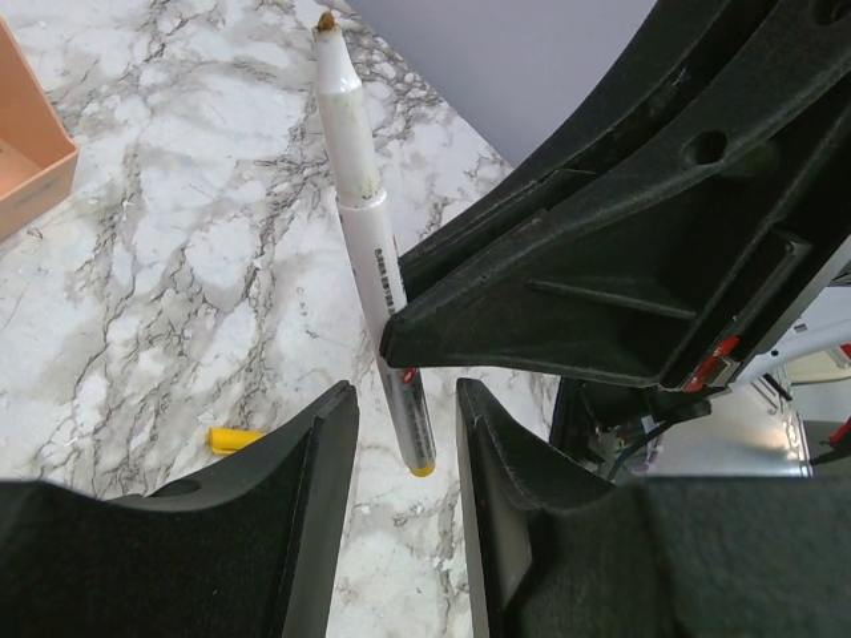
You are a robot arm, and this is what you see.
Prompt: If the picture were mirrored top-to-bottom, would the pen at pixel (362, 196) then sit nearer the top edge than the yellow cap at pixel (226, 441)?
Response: no

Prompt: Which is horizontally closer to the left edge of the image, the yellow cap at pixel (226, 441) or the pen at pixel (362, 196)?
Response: the yellow cap

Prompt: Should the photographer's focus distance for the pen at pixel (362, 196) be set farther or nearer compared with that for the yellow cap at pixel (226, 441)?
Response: nearer

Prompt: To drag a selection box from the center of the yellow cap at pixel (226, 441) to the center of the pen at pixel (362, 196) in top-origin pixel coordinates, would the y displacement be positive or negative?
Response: negative

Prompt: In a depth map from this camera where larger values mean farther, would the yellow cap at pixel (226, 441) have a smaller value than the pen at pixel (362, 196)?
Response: no

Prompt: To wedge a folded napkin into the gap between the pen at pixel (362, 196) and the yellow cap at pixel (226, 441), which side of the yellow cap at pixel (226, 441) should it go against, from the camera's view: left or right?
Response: right

